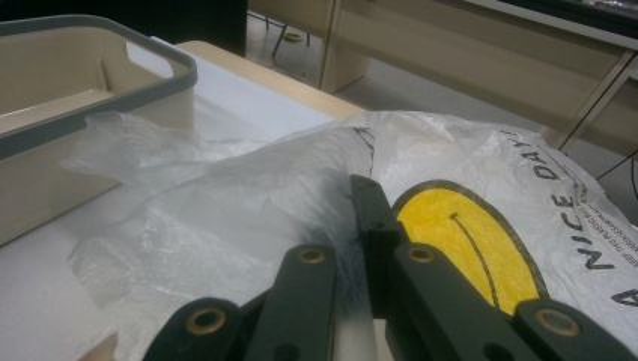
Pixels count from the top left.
**Guess how far point <384, 106> is from the lens.**
Approx. 1.97m.

**Less than 3m from the camera: is that where point <452, 23> is?**
Yes.

**For my depth test, please say which of point <271, 53> and point <587, 62> is the farther object.**
Point <271, 53>.

**I need to know which is nearer the camera, point <384, 100> or point <396, 50>.**
Point <396, 50>.

